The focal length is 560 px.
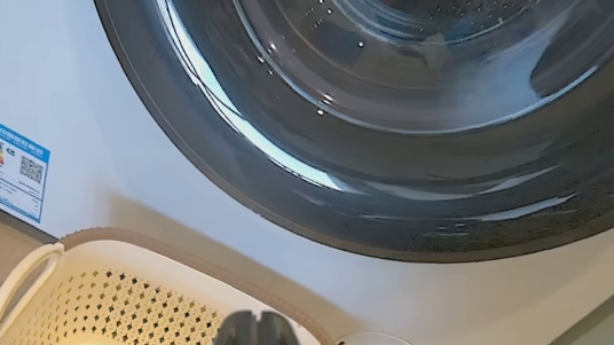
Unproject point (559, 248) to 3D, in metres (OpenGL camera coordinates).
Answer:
(0.210, -0.064, -0.485)

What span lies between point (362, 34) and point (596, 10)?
0.156 m

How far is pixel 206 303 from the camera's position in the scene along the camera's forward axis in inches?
21.78

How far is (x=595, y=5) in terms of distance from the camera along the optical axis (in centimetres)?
39.4

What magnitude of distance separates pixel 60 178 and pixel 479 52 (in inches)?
16.71

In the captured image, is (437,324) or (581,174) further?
(437,324)

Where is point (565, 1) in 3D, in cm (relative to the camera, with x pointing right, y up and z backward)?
(16.9, 11.1, -40.1)

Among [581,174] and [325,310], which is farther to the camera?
[325,310]

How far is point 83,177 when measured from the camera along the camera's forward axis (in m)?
0.574

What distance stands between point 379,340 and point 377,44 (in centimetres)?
31.3

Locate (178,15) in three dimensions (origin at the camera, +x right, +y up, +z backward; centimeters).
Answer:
(-10.2, 12.2, -45.1)

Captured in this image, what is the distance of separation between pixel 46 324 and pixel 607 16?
51.8 cm

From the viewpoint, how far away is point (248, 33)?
0.467 meters

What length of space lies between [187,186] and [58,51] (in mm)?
167

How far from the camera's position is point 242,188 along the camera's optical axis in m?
0.488

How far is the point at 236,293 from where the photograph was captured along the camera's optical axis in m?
0.544

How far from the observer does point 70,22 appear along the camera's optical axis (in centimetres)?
48.3

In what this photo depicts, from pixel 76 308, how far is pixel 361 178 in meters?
0.319

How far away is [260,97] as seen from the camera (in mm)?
475

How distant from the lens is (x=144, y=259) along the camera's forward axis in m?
0.534
